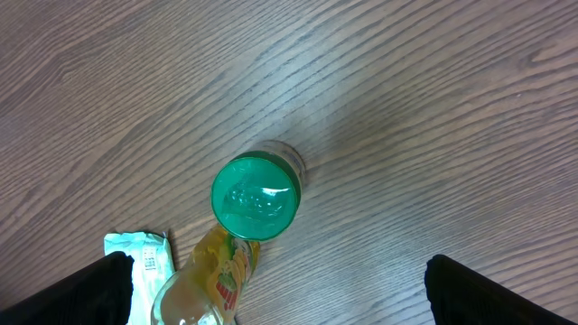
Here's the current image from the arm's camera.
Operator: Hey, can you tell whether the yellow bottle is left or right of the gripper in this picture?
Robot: Left.
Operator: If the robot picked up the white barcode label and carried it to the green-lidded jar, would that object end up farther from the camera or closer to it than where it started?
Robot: Closer.
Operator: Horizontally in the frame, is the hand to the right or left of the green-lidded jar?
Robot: Right.
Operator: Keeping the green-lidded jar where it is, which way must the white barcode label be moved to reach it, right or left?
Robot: Right.
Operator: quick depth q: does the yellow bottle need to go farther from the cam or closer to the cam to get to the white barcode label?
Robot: Farther.
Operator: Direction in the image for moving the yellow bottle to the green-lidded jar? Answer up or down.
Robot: Up.
